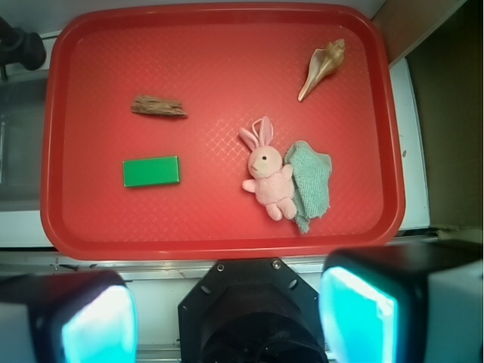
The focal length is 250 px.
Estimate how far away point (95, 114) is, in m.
0.30
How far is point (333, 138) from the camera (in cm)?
30.2
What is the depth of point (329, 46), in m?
0.29
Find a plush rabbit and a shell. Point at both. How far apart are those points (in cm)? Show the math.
Plush rabbit: pixel (266, 175), depth ≈ 27.0 cm
Shell: pixel (321, 69), depth ≈ 29.7 cm
Gap across the image ≈ 14.8 cm
Depth gap = 29.7 − 27.0 = 2.7 cm
Distance = √(gap across the image² + depth gap²) = √(14.8² + 2.7²) = 15.0 cm
